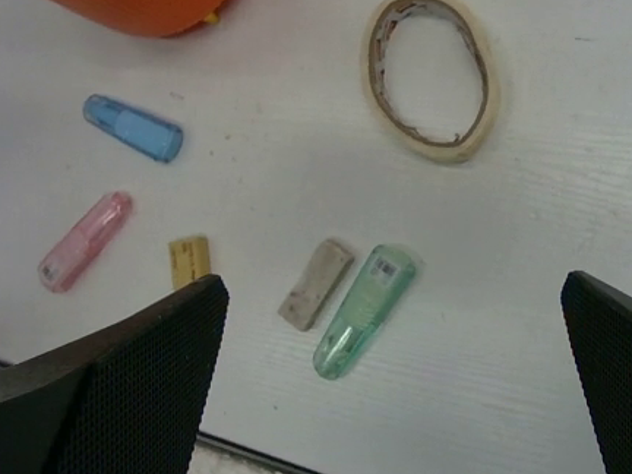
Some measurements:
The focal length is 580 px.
### To shift a digital zoom from framing the pink capsule located at (84, 239) to framing the tan block located at (189, 259), which horizontal direction must the view pan in the image, right or left?
right

### If the right half of the photo were blacked out, could you still see the pink capsule located at (84, 239)?
yes

### Going from the top of the image toward the bottom, which do you get to later: the tan block located at (189, 259) or the blue capsule located at (132, 129)?
the tan block

### In the unaltered camera image, is the blue capsule located at (132, 129) to the left or right of the gripper?
left

### To slip past the tan block located at (189, 259) without contact, should the gripper travel along the right or left part of the frame?
right

### If a robot told to pick up whichever of the blue capsule located at (132, 129) or the green capsule located at (366, 310) is on the right grabbed the wrong one, which did it grab?
the blue capsule

